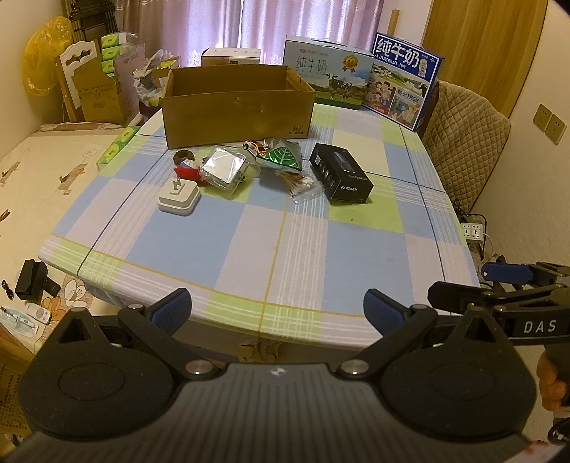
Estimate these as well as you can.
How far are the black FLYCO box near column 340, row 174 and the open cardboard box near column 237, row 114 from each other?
9.9 inches.
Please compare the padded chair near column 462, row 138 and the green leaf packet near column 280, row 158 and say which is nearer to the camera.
The green leaf packet.
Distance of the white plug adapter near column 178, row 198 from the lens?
15.8 inches.
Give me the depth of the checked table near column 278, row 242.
15.8 inches.
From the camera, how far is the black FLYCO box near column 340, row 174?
17.6 inches.
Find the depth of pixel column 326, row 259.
15.3 inches.
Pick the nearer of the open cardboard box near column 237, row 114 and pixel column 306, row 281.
Pixel column 306, row 281.
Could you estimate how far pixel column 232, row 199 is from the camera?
17.8 inches.
